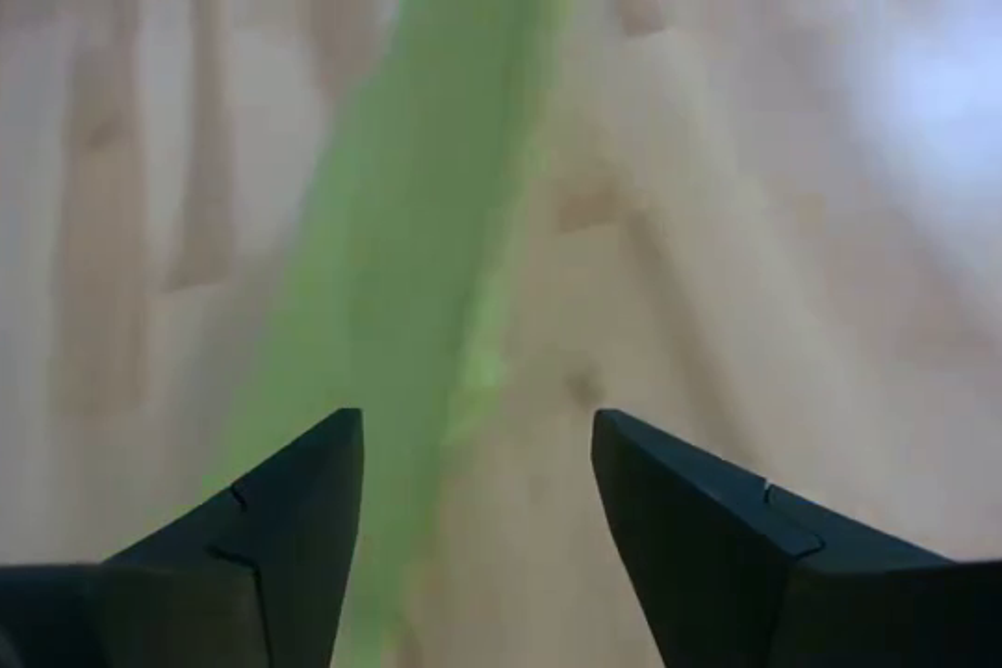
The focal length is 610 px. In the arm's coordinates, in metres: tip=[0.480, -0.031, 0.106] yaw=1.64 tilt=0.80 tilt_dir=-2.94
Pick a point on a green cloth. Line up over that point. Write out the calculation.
Green cloth: at (405, 279)
Where the gripper would land: (510, 521)
Offset right in the image: about -0.038 m
Offset up in the image: about 0.097 m
Image right, in the arm's axes = (cos(yaw), sin(yaw)) = (cos(1.64), sin(1.64)) = (-0.069, 0.998)
Image up, in the arm's axes = (-sin(yaw), cos(yaw)) = (-0.998, -0.069)
Move = offset right * image right + offset up * image up = -0.038 * (-0.069, 0.998) + 0.097 * (-0.998, -0.069) = (-0.094, -0.045) m
Target = tip + move = (0.480, -0.031) + (-0.094, -0.045) = (0.386, -0.076) m
Length of the move = sqrt((-0.094)^2 + (-0.045)^2) = 0.104 m
Lined up already (within 0.02 m)? 0.104 >= 0.02, so no
